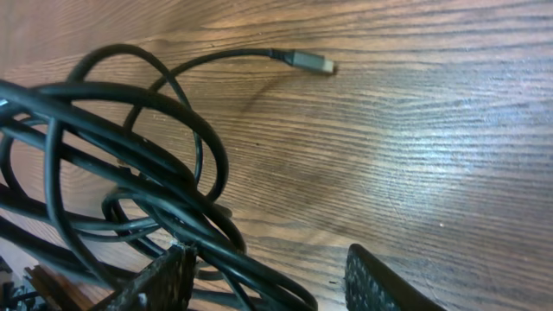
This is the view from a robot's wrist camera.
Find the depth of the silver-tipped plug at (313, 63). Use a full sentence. The photo places the silver-tipped plug at (313, 63) at a depth of 20 cm.
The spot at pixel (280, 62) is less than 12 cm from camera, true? No.
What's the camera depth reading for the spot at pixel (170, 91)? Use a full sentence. Along the camera's viewing axis, the spot at pixel (170, 91) is 30 cm out.
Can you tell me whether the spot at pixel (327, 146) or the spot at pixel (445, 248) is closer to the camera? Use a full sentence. Between the spot at pixel (327, 146) and the spot at pixel (445, 248), the one closer to the camera is the spot at pixel (445, 248).
